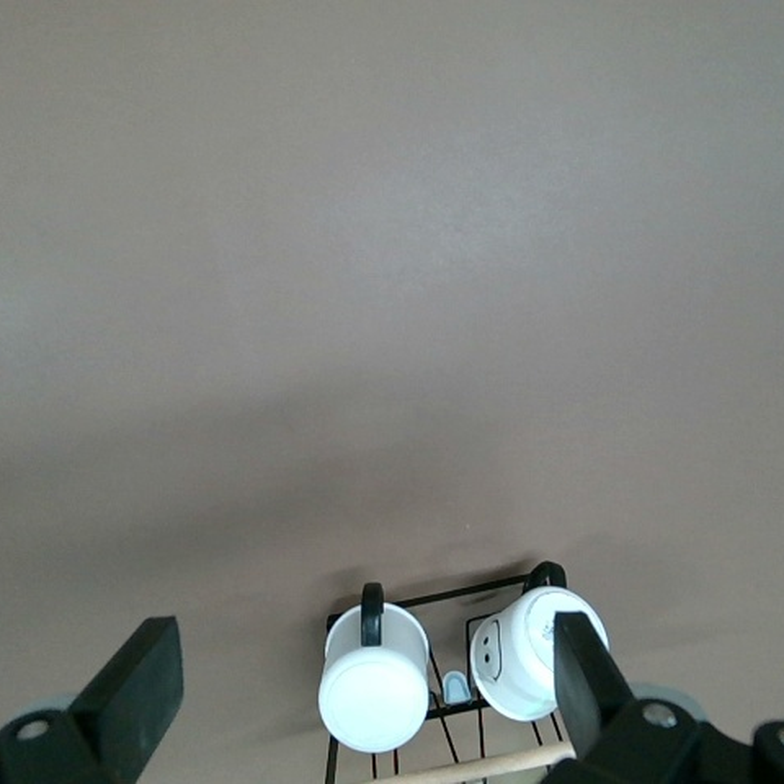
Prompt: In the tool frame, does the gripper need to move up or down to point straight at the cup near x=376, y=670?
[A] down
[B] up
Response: [A]

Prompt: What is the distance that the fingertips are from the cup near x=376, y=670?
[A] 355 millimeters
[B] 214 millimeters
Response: [A]

